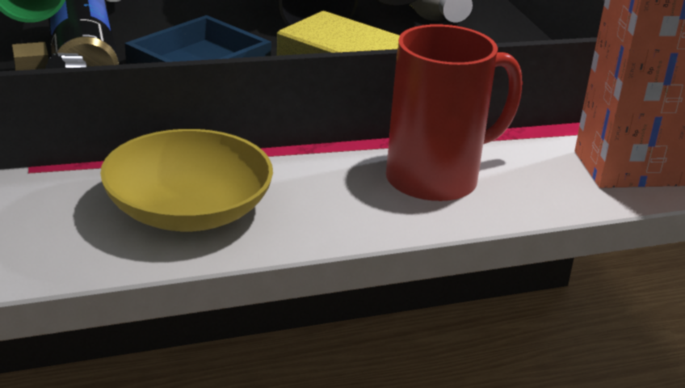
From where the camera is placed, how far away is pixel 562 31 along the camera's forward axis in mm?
998

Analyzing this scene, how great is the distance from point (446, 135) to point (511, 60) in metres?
0.08

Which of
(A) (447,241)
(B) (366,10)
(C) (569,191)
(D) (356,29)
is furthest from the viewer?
(B) (366,10)

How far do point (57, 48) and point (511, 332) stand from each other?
4.003 ft

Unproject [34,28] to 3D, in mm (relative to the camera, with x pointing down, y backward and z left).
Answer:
(-157, -969, 292)

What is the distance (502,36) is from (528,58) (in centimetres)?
20.0

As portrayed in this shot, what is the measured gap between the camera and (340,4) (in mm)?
1006

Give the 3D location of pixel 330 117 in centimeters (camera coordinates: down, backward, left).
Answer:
(-6.0, -80.5, 0.9)

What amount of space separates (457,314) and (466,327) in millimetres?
39

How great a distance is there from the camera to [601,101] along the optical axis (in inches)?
30.46

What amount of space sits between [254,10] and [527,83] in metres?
0.33

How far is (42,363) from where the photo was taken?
170.4cm

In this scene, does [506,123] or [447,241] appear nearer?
[447,241]

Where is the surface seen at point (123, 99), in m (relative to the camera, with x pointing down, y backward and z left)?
(-0.070, -0.750, 0.160)

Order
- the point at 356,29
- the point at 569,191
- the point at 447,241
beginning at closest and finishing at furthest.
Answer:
1. the point at 447,241
2. the point at 569,191
3. the point at 356,29

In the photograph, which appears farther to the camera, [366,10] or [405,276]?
[366,10]

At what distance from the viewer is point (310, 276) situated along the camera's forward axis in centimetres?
68.3

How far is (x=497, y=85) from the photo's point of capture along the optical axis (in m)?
0.83

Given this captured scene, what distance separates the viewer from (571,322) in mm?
1896

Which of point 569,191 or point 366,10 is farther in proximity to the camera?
point 366,10

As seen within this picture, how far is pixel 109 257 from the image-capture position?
66.8 centimetres

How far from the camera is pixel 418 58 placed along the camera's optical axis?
70.2 centimetres

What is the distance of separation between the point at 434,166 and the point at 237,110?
0.16m
